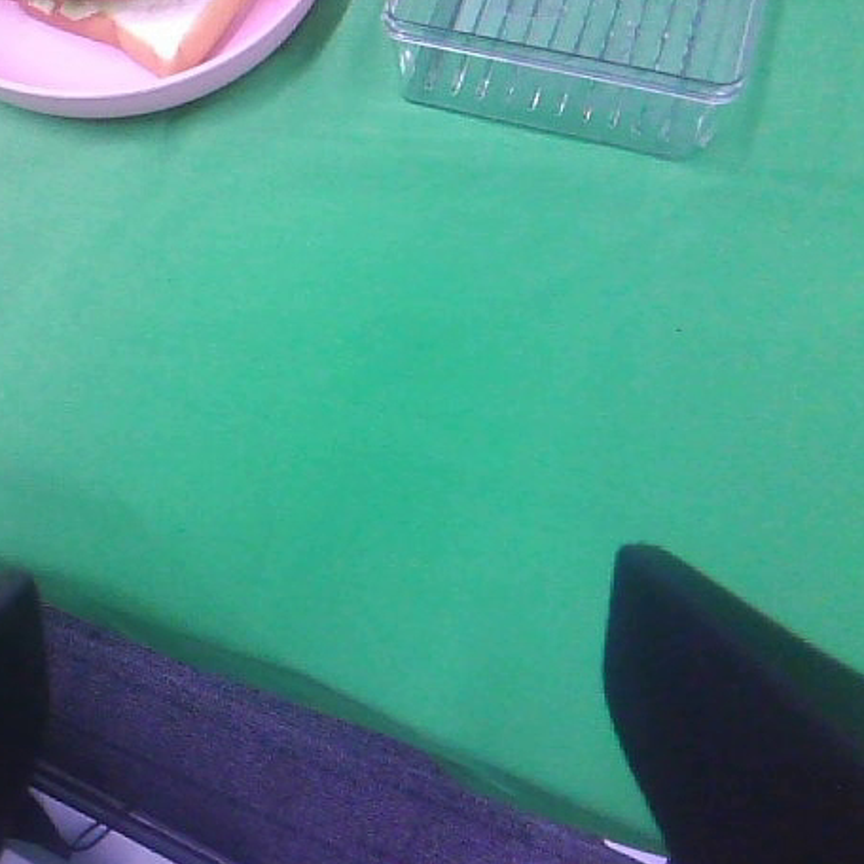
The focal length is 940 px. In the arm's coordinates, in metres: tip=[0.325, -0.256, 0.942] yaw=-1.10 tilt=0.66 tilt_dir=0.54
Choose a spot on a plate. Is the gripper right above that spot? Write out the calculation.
Plate: pixel (35, 65)
Where the gripper would land: (339, 678)
Gap right in the image ≈ -0.131 m
Gap up in the image ≈ 0.259 m
Image right, in the arm's axes = (cos(yaw), sin(yaw)) = (cos(-1.10), sin(-1.10)) = (0.454, -0.891)
Image up, in the arm's axes = (-sin(yaw), cos(yaw)) = (0.891, 0.454)
Move = gap right × image right + gap up × image up = -0.131 × (0.454, -0.891) + 0.259 × (0.891, 0.454) = (0.171, 0.234) m
Target = tip + move = (0.325, -0.256) + (0.171, 0.234) = (0.496, -0.022) m
Length of the move = √(0.171² + 0.234²) = 0.290 m
Lined up (within 0.02 m)? 0.290 ≥ 0.02, so no
